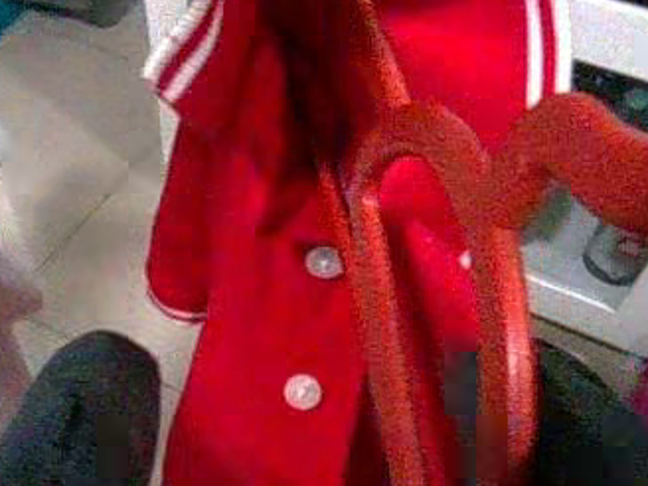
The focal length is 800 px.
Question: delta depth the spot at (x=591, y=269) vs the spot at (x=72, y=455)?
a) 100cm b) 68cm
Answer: a

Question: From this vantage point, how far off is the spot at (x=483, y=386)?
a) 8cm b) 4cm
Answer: a

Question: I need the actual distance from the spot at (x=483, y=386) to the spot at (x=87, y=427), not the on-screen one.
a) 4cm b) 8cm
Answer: a

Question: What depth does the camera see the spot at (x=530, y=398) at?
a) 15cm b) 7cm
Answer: b

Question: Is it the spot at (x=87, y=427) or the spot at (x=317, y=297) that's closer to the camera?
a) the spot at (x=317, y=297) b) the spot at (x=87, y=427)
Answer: b

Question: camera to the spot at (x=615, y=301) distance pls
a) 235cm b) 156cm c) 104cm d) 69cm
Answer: c

